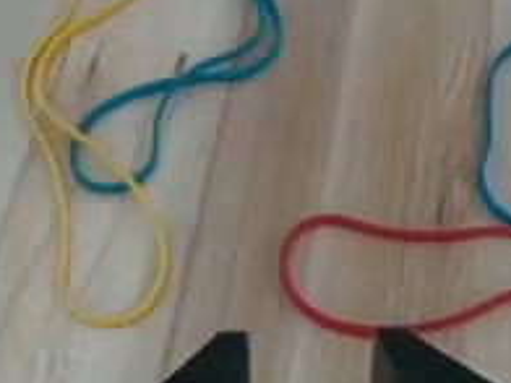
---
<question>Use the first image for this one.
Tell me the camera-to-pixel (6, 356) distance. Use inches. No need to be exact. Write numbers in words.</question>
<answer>nine inches</answer>
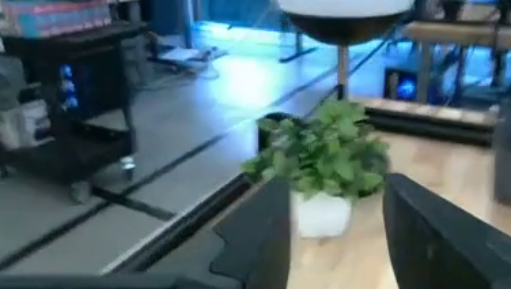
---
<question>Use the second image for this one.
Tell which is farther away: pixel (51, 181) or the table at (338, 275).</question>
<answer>pixel (51, 181)</answer>
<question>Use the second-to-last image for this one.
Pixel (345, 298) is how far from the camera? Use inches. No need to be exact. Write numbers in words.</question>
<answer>nine inches</answer>
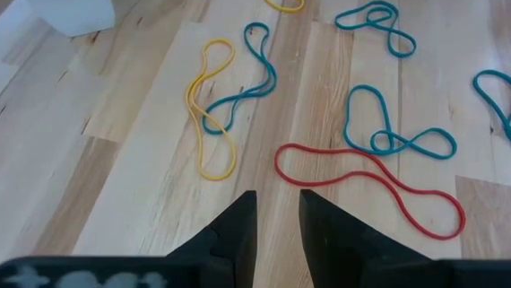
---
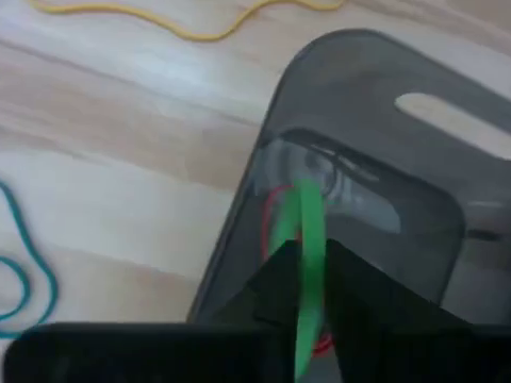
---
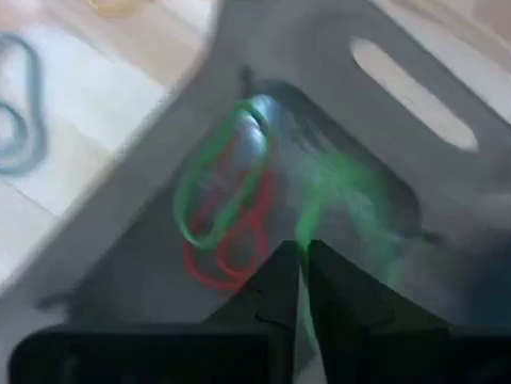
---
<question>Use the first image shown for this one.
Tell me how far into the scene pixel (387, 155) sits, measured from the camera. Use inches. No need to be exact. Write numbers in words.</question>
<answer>ten inches</answer>
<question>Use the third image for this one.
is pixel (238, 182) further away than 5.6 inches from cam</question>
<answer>yes</answer>
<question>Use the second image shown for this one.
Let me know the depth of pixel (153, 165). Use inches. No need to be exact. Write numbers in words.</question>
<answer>one hundred one inches</answer>
